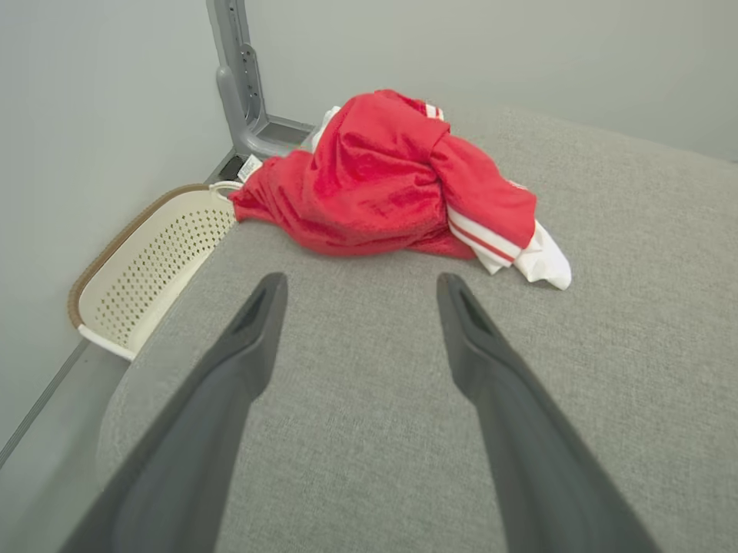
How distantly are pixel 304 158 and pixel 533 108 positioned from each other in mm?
583

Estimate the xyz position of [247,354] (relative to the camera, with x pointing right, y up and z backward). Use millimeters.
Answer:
(-25, -16, -76)

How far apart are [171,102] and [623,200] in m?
0.625

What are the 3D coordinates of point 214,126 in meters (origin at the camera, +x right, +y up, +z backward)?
(-0.299, 0.292, -0.702)

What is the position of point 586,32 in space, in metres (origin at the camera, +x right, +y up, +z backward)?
(0.341, 0.384, -0.580)

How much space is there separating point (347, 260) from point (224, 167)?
0.611 m

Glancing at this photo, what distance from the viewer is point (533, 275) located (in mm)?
267

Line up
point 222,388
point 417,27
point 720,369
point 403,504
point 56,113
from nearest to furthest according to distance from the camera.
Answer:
point 222,388
point 403,504
point 720,369
point 56,113
point 417,27

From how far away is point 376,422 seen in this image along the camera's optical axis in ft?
0.717

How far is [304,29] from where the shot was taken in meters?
0.706

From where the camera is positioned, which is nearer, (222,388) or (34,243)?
(222,388)

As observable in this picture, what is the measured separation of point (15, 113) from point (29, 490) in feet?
1.540

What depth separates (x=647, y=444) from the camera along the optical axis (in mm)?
216

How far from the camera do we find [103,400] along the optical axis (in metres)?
0.540

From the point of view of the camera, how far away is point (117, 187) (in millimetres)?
506

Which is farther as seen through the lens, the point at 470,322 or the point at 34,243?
the point at 34,243

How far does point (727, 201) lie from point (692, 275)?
0.124m

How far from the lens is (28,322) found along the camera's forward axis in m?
0.419

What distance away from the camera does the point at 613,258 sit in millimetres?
289

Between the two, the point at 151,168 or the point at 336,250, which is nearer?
the point at 336,250

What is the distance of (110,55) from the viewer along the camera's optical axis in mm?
442

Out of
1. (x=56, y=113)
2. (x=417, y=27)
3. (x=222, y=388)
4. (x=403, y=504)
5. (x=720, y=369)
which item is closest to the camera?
(x=222, y=388)

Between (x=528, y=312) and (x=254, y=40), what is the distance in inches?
31.55
